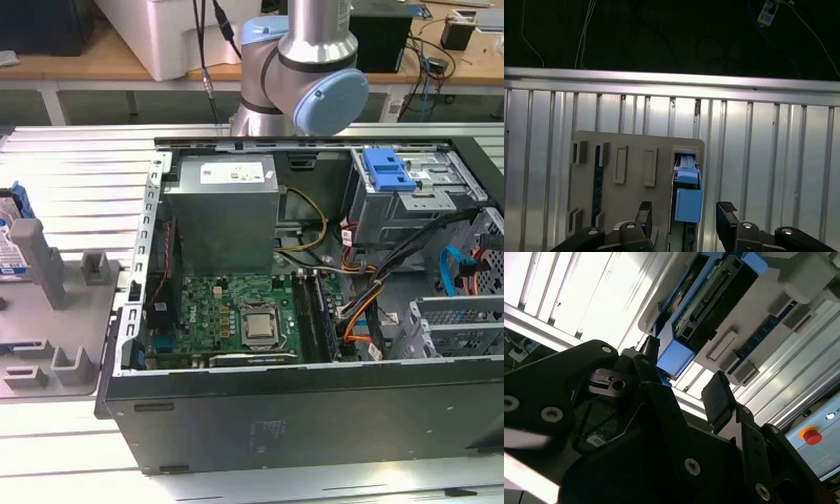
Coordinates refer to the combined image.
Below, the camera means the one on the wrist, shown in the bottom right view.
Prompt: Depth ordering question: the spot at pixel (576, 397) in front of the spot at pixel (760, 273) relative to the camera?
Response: Yes.

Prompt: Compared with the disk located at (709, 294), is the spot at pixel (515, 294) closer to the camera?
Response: No.

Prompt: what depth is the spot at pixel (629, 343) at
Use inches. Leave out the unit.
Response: 13

